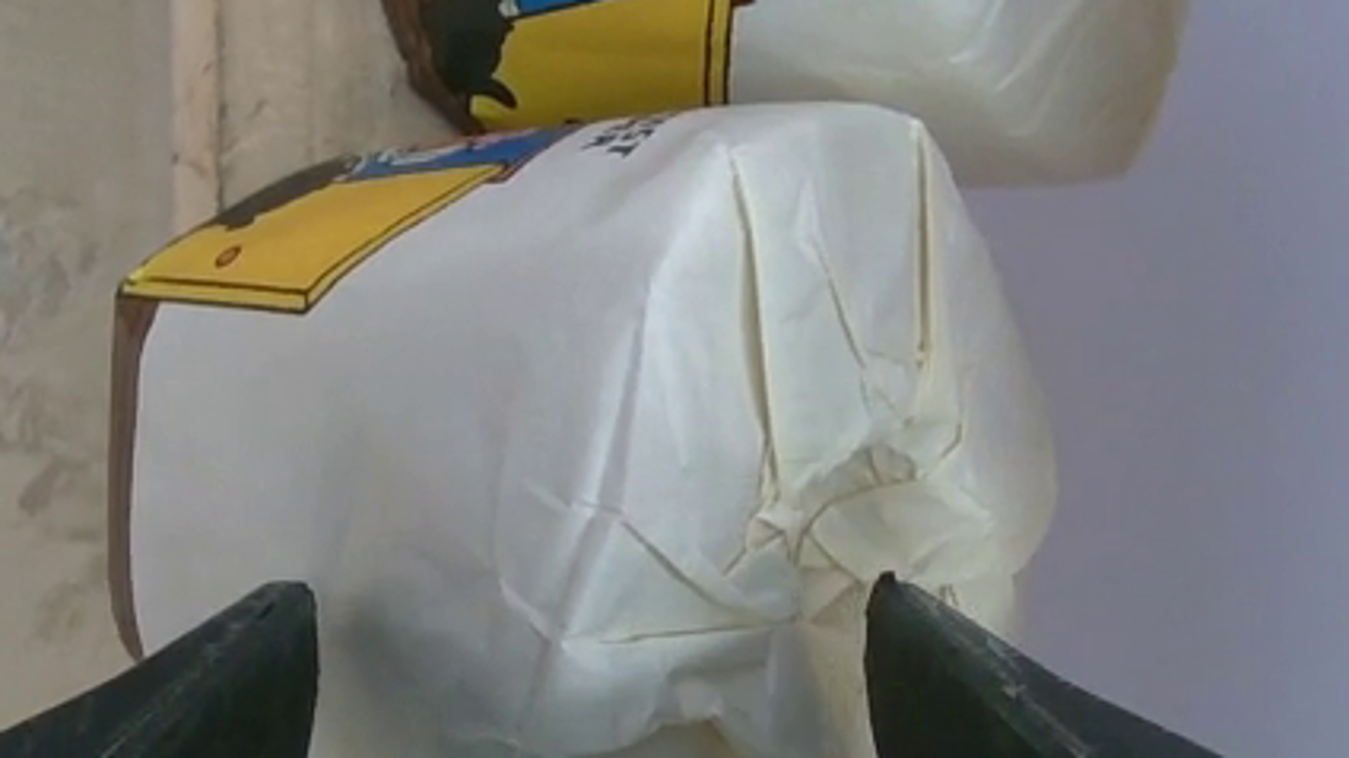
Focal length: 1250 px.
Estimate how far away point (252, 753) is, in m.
0.12
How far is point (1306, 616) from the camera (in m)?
0.39
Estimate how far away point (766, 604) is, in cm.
14.1
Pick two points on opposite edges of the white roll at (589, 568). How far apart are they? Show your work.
Actual size ~ 13.9 cm
Opposite edges: (117, 600), (1039, 539)
Size in the image = sqrt((1039 - 117)**2 + (600 - 539)**2) = 924 px
